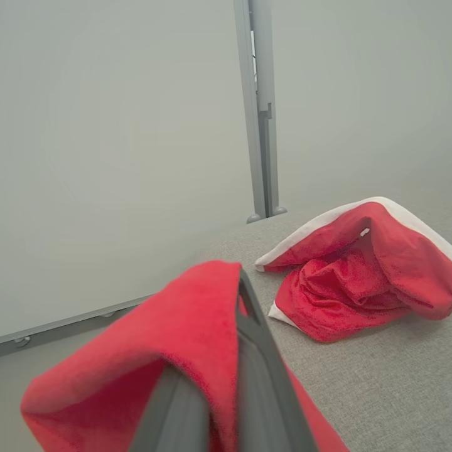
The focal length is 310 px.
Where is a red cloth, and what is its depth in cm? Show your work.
Location: (372, 275)
Opposite edges: (348, 204), (372, 326)
Apparent size = sqrt((372 - 348)^2 + (326 - 204)^2) = 124 px
Real size ≈ 10.4 cm
Distance = focal length * real size / apparent size = 310 * 10.4 / 124 = 26.0 cm
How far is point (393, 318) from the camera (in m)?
0.261
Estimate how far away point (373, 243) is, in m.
0.240
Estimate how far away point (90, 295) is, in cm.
78.4
